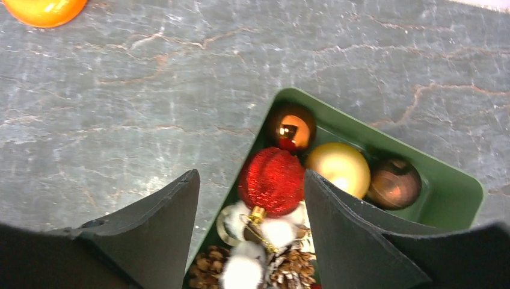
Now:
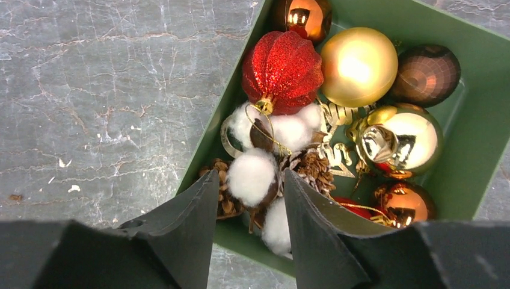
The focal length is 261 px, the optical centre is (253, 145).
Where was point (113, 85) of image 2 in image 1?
[124, 169]
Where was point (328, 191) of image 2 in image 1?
[308, 285]
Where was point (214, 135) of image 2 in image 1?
[211, 224]
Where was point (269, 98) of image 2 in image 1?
[259, 211]
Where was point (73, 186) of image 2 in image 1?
hidden
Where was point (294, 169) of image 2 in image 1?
[279, 266]
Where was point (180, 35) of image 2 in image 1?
[186, 128]
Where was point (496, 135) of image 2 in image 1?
hidden
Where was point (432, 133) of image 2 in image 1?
hidden
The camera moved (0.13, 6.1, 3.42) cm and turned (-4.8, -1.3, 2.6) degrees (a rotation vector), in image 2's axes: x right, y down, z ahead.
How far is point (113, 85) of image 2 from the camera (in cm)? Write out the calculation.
In image 1: (124, 169)
Lens distortion: small
Corrected for the turn = (124, 169) rotated by (4.8, 1.3, -2.6) degrees = (133, 153)
Parallax in y = 153 - 85 = 68 px
Pixels from centre = 153 - 145 = 8 px
Depth = (focal length · move down - pixels from centre · move ahead) / parallax = (261 · 6.1 - 8 · 3.42) / 68 = (1592.1 - 27.36) / 68 = 1564.74 / 68 = 23.0 cm
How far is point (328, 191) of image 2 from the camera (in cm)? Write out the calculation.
In image 1: (308, 285)
Lens distortion: small
Corrected for the turn = (308, 285) rotated by (4.8, 1.3, -2.6) degrees = (318, 256)
Parallax in y = 256 - 191 = 65 px
Pixels from centre = 256 - 145 = 111 px
Depth = (focal length · move down - pixels from centre · move ahead) / parallax = (261 · 6.1 - 111 · 3.42) / 65 = (1592.1 - 379.62) / 65 = 1212.48 / 65 = 18.7 cm
